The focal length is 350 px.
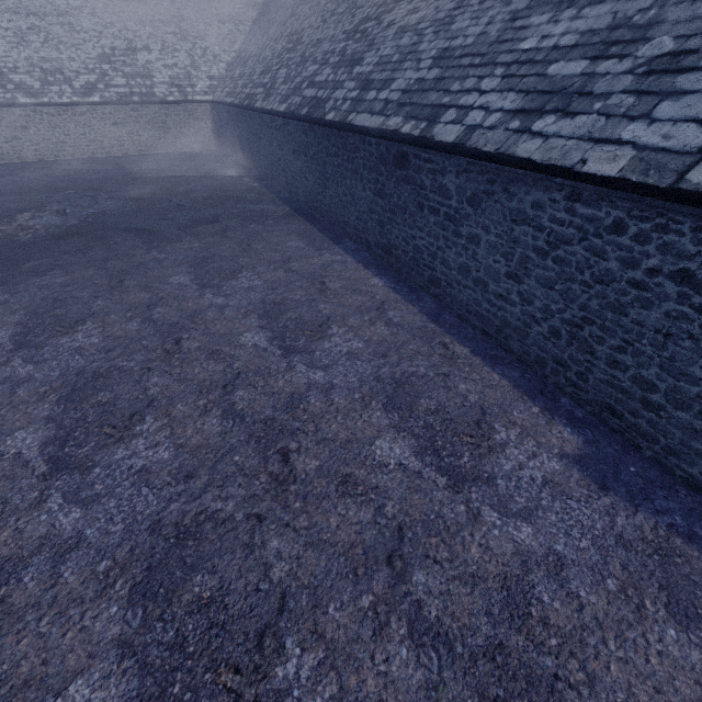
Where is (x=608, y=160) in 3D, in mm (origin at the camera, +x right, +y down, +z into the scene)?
(2734, -2023, 3730)

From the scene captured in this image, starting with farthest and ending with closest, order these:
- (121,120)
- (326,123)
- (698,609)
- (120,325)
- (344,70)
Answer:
1. (121,120)
2. (344,70)
3. (326,123)
4. (120,325)
5. (698,609)

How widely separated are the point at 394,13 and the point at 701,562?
41.6 feet

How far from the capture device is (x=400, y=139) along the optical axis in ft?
21.8

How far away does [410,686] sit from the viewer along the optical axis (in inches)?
104

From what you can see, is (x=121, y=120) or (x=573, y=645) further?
(x=121, y=120)

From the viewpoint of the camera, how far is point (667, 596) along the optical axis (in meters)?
3.11

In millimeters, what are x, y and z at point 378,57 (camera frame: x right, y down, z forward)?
(693, -7269, 8695)

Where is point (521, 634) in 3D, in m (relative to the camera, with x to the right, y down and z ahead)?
(1.41, 2.34, 2.90)

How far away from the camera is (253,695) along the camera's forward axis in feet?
8.57

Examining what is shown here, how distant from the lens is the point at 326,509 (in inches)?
148

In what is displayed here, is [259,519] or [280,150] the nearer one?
[259,519]

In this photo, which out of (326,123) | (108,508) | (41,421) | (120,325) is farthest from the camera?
(326,123)

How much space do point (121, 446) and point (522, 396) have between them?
5.46 metres

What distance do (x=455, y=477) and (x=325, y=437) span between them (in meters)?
1.65

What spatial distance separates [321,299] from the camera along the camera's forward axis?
24.4 feet

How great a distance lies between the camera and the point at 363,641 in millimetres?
2867

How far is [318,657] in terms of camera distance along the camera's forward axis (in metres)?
2.79

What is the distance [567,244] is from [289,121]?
11284 mm

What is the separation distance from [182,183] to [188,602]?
699 inches

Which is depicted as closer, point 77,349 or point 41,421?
point 41,421

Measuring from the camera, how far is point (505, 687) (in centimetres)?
264

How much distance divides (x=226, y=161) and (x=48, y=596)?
22881 millimetres
